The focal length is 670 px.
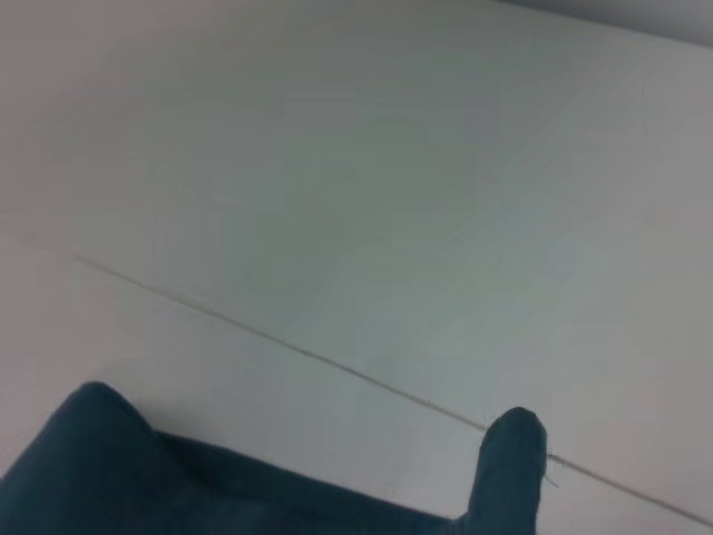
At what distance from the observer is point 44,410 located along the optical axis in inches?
13.41

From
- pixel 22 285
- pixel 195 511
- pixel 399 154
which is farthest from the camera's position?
pixel 399 154

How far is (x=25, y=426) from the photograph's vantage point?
33.4cm

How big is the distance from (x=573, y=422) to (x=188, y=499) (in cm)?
19.1

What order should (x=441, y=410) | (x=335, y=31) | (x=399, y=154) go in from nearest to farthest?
1. (x=441, y=410)
2. (x=399, y=154)
3. (x=335, y=31)

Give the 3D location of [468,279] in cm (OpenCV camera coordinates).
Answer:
(6.6, 0.6, 42.5)

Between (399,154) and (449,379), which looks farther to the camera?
(399,154)

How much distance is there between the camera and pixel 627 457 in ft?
1.090

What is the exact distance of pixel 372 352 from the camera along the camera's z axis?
376 mm

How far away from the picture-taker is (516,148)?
54.4cm

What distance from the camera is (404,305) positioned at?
40.5 centimetres

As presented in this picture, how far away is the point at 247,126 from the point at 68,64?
202 mm

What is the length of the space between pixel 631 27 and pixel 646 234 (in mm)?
371

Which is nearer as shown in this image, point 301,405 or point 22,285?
point 301,405

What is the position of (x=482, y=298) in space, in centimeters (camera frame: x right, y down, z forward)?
(7.3, 1.7, 41.3)

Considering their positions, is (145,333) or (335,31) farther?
(335,31)

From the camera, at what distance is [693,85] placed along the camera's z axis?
2.091 ft

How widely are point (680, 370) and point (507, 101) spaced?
309 mm

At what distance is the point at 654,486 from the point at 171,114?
44.8 centimetres

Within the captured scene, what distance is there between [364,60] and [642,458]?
45.6 centimetres

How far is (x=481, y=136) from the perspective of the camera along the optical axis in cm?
55.6

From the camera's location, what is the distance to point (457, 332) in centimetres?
39.0

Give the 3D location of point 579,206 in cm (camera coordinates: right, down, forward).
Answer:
(15.6, -4.6, 48.8)
